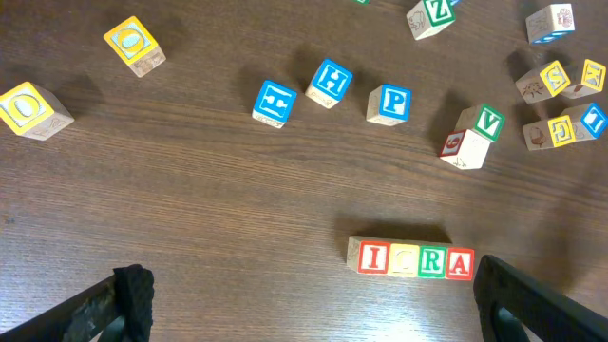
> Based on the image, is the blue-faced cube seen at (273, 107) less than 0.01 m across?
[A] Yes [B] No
B
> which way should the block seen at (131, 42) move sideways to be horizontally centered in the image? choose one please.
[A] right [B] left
A
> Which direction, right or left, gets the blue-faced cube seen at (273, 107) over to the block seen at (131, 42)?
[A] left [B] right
A
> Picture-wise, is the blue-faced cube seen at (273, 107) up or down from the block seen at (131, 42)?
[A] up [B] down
B
